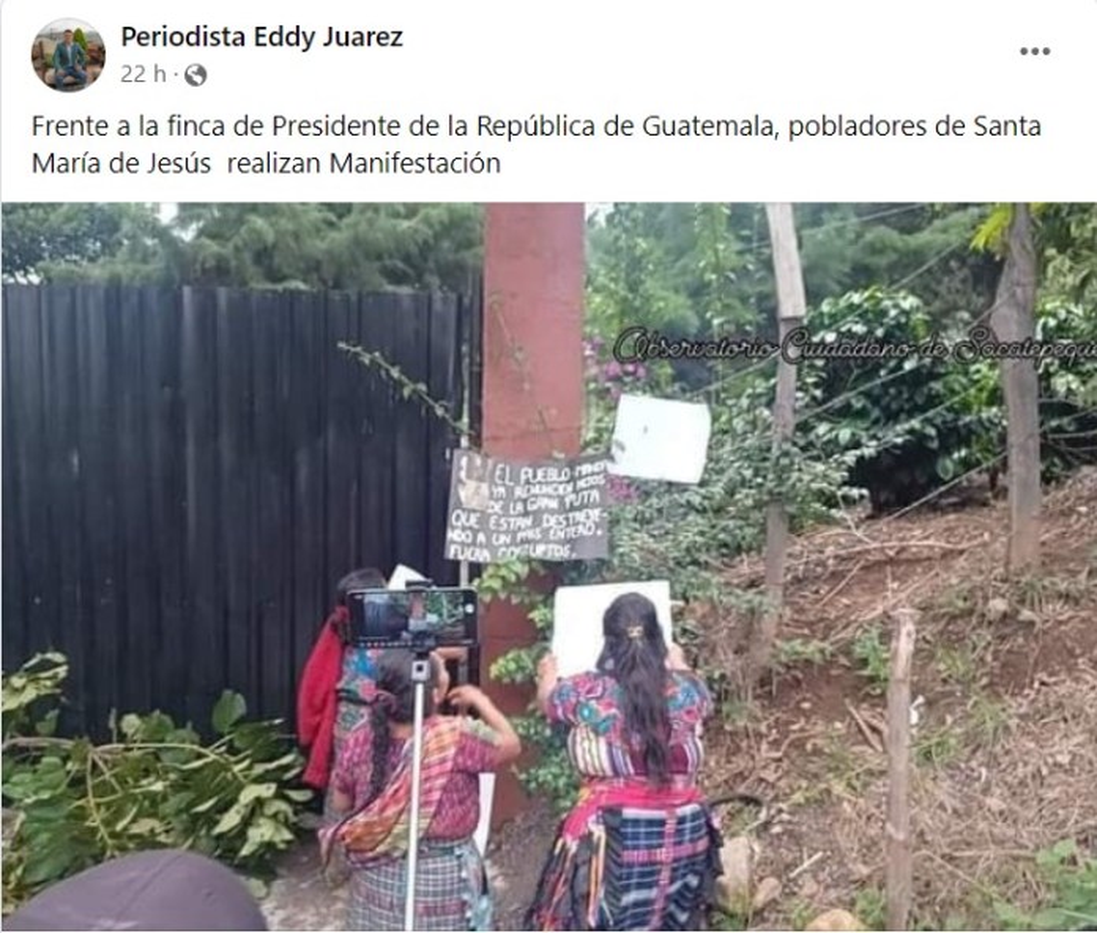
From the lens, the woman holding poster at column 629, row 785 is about 4.70 m away.
